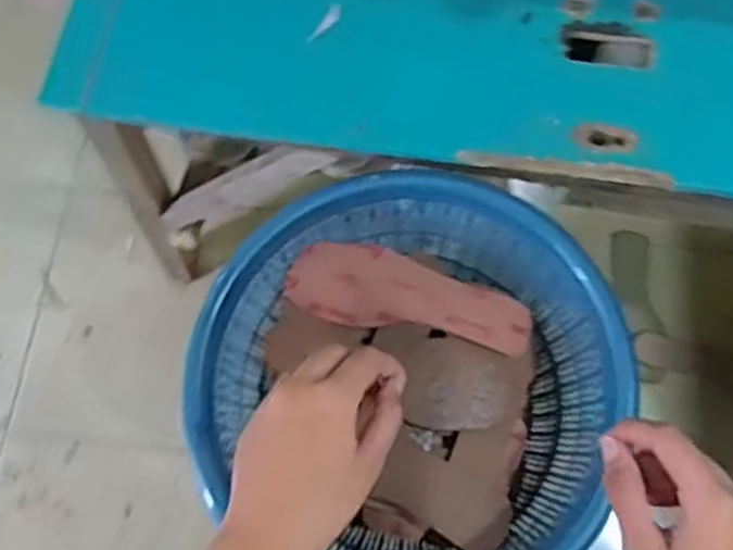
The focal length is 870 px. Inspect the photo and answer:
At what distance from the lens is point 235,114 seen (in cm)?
90.8

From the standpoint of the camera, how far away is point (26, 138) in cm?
158.6

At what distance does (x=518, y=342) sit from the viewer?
2.787 ft

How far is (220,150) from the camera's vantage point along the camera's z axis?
47.16 inches

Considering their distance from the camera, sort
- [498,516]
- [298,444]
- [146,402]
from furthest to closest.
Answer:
[146,402]
[498,516]
[298,444]

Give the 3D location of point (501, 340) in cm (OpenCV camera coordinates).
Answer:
(13.2, 6.2, 85.0)

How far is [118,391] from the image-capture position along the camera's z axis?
1.404m

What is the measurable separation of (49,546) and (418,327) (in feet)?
2.585

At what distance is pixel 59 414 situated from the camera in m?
1.404

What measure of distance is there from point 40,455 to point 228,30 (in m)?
0.816

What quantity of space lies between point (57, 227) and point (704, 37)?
107.0cm

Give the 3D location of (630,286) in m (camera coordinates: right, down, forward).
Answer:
(0.433, 0.016, 1.413)

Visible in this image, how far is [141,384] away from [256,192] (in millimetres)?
542

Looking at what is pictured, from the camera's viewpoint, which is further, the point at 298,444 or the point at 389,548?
the point at 389,548

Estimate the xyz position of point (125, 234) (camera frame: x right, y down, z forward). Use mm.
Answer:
(-399, -71, 1452)

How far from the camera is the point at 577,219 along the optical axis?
1448 millimetres

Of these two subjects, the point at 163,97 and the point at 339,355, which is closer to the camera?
the point at 339,355

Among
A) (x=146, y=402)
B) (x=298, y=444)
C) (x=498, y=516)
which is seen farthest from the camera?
(x=146, y=402)

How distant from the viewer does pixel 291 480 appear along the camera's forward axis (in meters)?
0.433

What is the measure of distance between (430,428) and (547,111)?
337 millimetres

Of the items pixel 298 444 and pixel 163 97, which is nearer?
pixel 298 444

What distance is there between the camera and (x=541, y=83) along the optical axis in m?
0.867

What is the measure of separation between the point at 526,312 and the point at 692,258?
2.067 feet
